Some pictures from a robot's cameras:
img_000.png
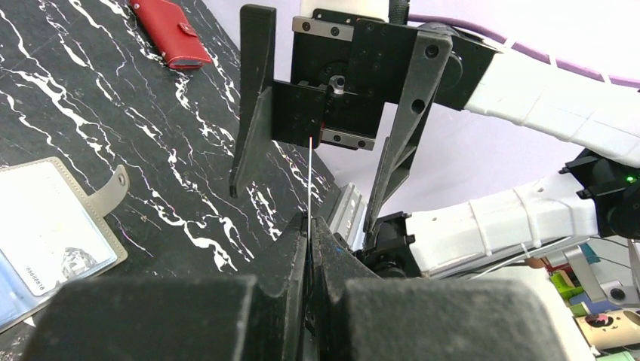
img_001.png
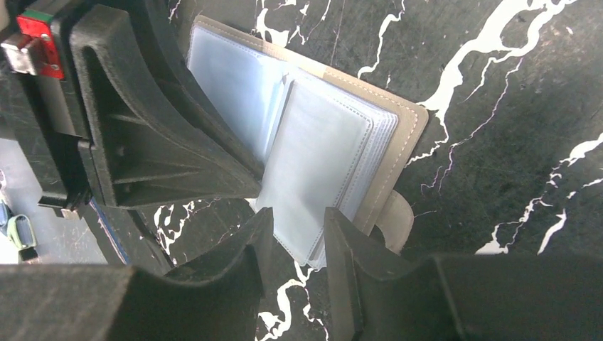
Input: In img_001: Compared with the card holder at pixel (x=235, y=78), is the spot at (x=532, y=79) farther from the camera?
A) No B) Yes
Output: A)
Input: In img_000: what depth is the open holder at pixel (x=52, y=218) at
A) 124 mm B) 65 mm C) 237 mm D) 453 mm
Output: C)
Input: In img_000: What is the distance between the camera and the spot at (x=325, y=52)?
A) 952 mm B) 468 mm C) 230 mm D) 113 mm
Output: C)
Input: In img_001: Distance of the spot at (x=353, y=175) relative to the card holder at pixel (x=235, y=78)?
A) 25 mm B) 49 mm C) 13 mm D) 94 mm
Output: D)
